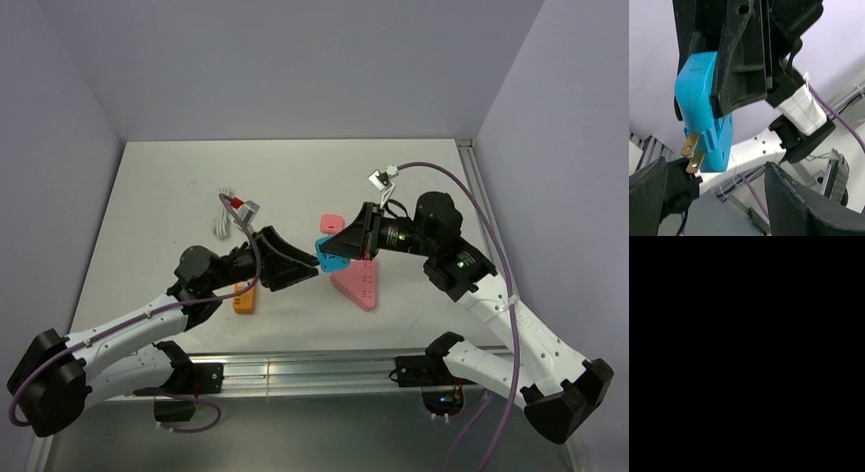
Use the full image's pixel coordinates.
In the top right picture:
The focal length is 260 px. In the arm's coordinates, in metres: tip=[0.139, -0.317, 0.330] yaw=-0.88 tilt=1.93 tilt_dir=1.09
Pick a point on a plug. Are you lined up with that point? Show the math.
Plug: at (703, 116)
Spot straight below the gripper: (715, 165)
Gap right in the image ≈ -0.026 m
Gap up in the image ≈ -0.010 m (measured in the arm's xy plane; from this camera angle, the point appears above the landing spot)
Image right, in the arm's axes = (cos(yaw), sin(yaw)) = (cos(-0.88), sin(-0.88)) = (0.637, -0.771)
Image up, in the arm's axes = (-sin(yaw), cos(yaw)) = (0.771, 0.637)
Move = gap right × image right + gap up × image up = -0.026 × (0.637, -0.771) + (-0.010) × (0.771, 0.637) = (-0.024, 0.014) m
New position = tip + move = (0.139, -0.317) + (-0.024, 0.014) = (0.115, -0.303) m
Distance to move = √((-0.024)² + 0.014²) = 0.028 m
Lined up (within 0.02 m)? 0.028 ≥ 0.02, so no
